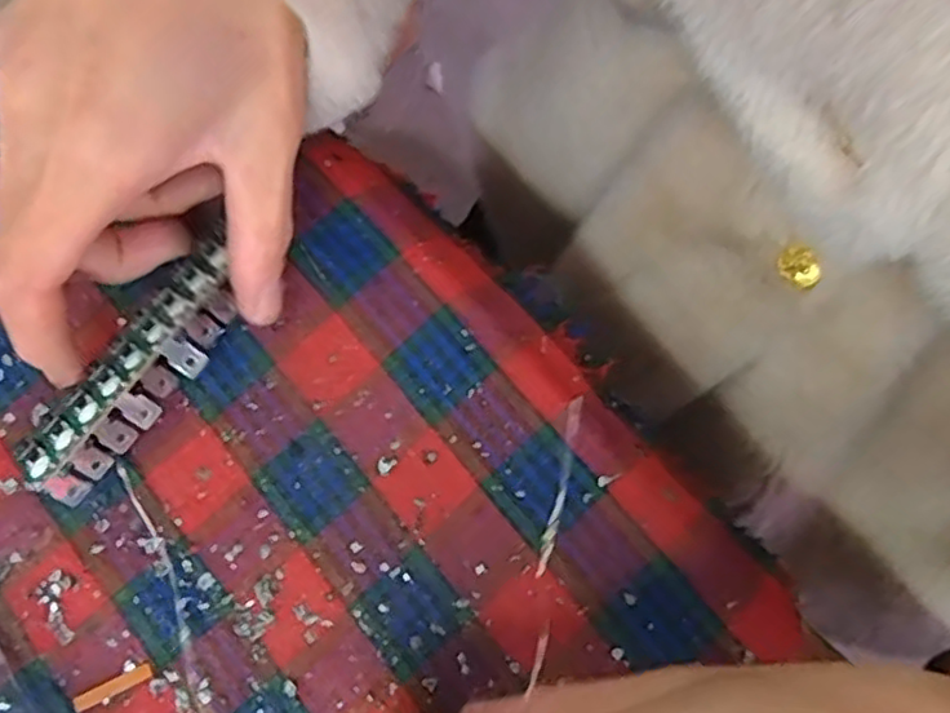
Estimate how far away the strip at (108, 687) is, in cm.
21.1
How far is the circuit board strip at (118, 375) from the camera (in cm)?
22.2
